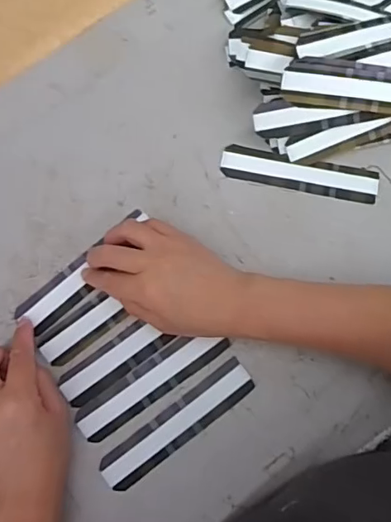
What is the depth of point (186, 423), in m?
0.420
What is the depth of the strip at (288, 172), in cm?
46.7
